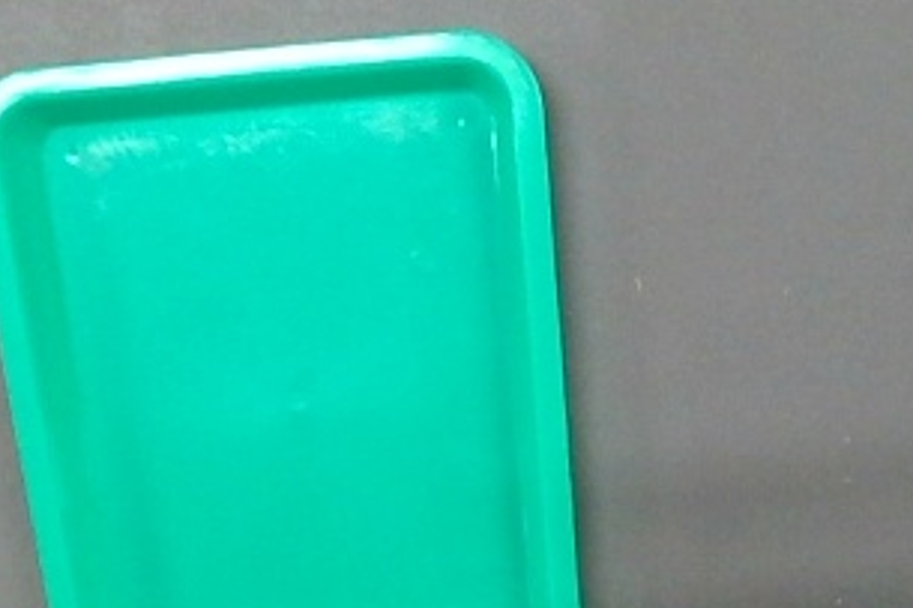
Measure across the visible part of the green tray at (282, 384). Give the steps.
Physical size ≈ 26.4 cm
Edge pixels: (13, 417), (565, 367)
Size in the image = √((565 − 13)² + (417 − 367)²) = 554 px
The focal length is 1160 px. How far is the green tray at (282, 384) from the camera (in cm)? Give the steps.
Depth = focal length × physical size / size in the image = 1160 × 26.4 / 554 = 55.3 cm
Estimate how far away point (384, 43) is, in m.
0.518
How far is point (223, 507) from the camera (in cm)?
59.2
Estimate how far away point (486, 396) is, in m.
0.578
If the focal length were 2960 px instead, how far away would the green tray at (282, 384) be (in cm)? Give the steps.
Depth = focal length × physical size / size in the image = 2960 × 26.4 / 554 = 141.1 cm
